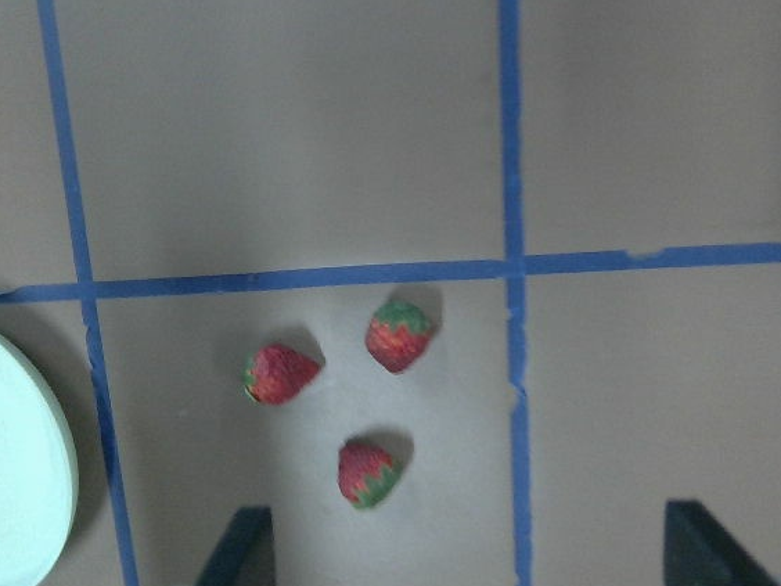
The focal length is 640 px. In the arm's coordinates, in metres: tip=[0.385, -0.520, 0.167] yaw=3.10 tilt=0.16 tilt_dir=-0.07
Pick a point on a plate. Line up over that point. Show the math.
Plate: pixel (24, 471)
Spot straight below the gripper: (496, 364)
Offset right in the picture ≈ -0.279 m
Offset up in the picture ≈ -0.067 m
Picture right, in the arm's axes = (cos(yaw), sin(yaw)) = (cos(3.10), sin(3.10)) = (-0.999, 0.042)
Picture up, in the arm's axes = (-sin(yaw), cos(yaw)) = (-0.042, -0.999)
Move = offset right · picture right + offset up · picture up = -0.279 · (-0.999, 0.042) + (-0.067) · (-0.042, -0.999) = (0.282, 0.055) m
Target = tip + move = (0.385, -0.520) + (0.282, 0.055) = (0.667, -0.465) m
Distance to move = √(0.282² + 0.055²) = 0.287 m
Lined up already (within 0.02 m)? 0.287 ≥ 0.02, so no
